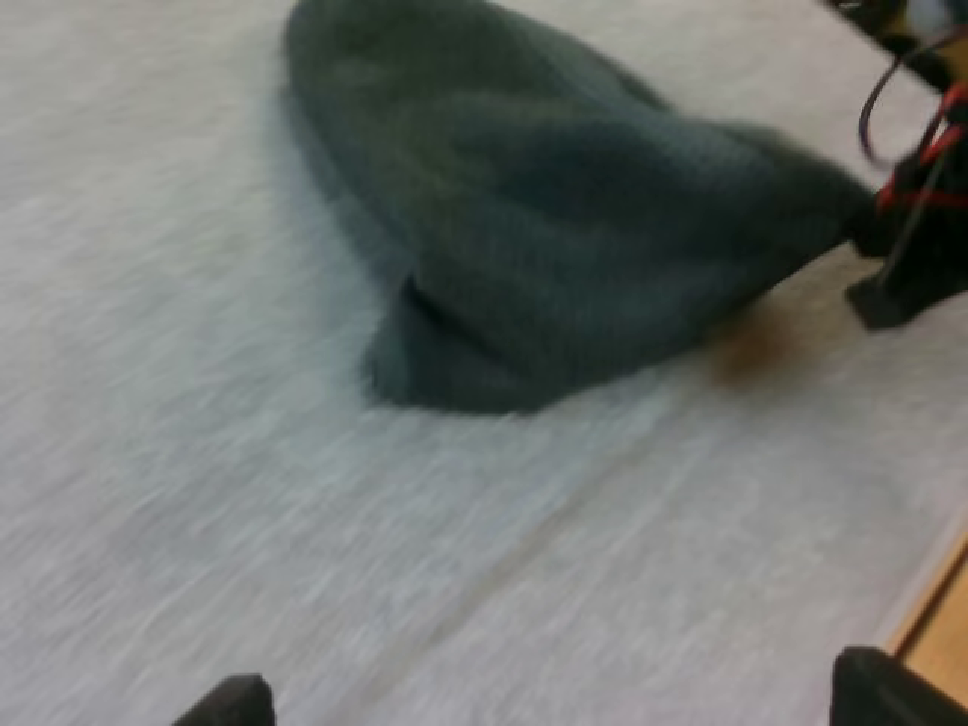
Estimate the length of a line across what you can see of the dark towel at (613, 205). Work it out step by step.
True size ≈ 19.1 cm
Endpoints: (368, 205), (858, 205)
Size in pixels = 858 - 368 = 490 px
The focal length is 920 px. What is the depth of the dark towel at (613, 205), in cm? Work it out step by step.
Distance = focal length × true size / size in pixels = 920 × 19.1 / 490 = 35.9 cm
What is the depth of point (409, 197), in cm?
35.3
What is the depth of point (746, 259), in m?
0.356
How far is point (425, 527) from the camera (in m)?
0.345
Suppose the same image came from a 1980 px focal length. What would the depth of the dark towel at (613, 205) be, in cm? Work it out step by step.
Distance = focal length × true size / size in pixels = 1980 × 19.1 / 490 = 77.2 cm
